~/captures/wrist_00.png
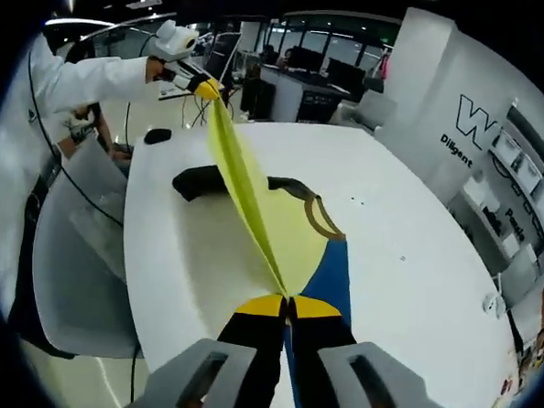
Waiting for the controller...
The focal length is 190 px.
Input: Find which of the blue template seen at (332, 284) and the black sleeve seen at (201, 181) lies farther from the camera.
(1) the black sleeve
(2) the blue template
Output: (1)
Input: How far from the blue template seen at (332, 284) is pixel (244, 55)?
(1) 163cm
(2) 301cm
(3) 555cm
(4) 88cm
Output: (3)
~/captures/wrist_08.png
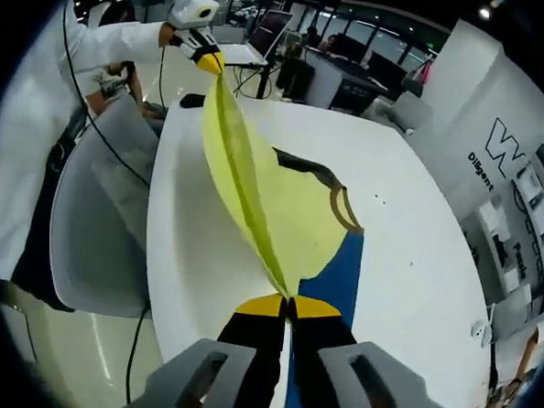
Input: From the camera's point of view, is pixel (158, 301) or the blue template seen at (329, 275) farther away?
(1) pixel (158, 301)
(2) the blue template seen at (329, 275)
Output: (2)
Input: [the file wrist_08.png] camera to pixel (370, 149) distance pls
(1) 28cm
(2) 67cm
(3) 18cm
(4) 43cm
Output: (2)
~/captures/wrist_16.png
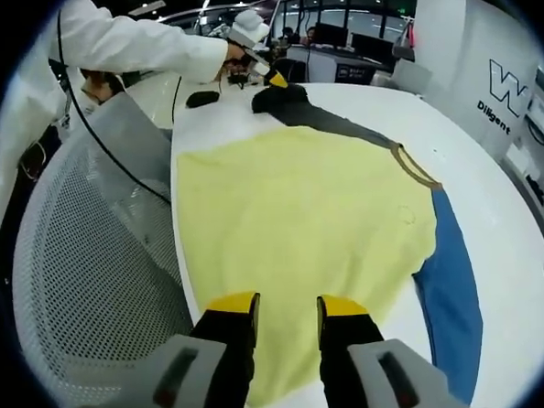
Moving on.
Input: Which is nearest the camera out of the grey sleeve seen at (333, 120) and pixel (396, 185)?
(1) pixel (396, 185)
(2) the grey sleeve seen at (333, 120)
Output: (1)
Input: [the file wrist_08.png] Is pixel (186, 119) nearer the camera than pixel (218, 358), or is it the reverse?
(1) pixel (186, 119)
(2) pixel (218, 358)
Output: (2)
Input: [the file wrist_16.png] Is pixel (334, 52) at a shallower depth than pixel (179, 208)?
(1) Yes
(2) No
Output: (2)
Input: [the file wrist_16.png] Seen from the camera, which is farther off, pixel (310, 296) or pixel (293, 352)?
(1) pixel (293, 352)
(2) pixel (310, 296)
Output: (2)
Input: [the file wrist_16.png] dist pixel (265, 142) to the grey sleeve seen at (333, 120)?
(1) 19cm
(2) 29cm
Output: (1)
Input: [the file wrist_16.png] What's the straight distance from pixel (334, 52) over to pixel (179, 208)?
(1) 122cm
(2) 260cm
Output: (2)
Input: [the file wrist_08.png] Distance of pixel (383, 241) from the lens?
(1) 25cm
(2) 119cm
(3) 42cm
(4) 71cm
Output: (3)
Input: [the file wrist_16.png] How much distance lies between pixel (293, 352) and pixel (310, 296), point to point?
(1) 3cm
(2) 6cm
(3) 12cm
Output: (2)
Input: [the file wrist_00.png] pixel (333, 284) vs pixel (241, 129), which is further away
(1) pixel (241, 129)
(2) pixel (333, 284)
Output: (1)
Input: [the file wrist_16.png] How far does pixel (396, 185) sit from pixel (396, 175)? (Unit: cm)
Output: 3cm
